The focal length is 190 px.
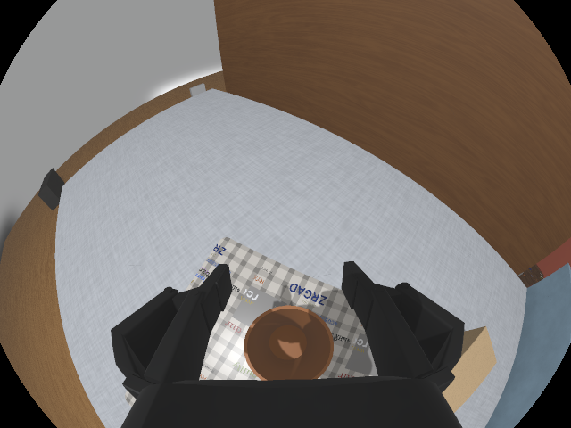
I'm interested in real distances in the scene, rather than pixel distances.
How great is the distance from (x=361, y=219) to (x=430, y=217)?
0.170 m

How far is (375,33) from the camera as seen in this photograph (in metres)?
0.276

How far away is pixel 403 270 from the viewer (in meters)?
0.272

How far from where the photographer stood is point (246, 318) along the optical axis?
237 mm

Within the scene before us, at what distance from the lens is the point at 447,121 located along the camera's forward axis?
0.979ft

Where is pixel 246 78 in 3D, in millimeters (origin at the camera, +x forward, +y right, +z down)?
(686, -167, -581)

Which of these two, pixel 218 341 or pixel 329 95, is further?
pixel 329 95

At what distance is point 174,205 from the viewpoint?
35.2 centimetres

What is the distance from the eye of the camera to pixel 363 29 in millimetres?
287

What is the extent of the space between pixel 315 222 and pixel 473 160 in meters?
0.416

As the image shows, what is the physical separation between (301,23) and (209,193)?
1.782 feet

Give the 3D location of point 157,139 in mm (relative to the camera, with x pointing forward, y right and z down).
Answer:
(513, -422, -245)

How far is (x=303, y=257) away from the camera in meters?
0.292

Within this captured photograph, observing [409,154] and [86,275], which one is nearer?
[86,275]

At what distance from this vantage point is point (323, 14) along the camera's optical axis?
31.1 centimetres

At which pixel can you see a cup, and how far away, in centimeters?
(288,344), 21.4 centimeters

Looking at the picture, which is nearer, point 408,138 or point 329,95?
point 408,138

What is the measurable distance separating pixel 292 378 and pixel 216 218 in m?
0.277
